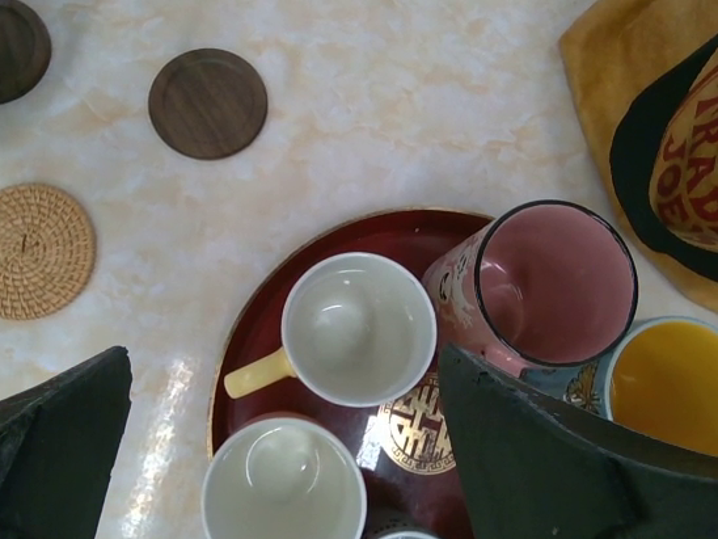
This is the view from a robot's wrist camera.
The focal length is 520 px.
Input: From the camera's view, compared with the red tray seen at (x=398, y=443), is the tall pink cup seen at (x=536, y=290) right or left?
Output: right
Input: Moving the red tray seen at (x=398, y=443) toward the woven coaster seen at (x=26, y=243): is that a move to the left or to the right in this view?
Output: left
Input: In the photo, is the round wooden coaster seen at (x=207, y=102) further right or further left than the woven coaster seen at (x=26, y=243)?
Output: right
Input: Compared to the round wooden coaster seen at (x=207, y=102), which way vertically is the red tray seen at (x=398, y=443) in the image, down or up?
Output: down
Input: If the robot picked up the woven coaster seen at (x=26, y=243), which way would it have to carry it in the image to reach the round wooden coaster seen at (x=207, y=102), down or up?
Output: up
Input: In the direction the gripper is pointing, would moving 4 centimeters leave the fingertips short of the red tray seen at (x=398, y=443)?
Output: yes
Input: In the camera image, is the red tray seen at (x=398, y=443) up or down from the tall pink cup?
Output: down
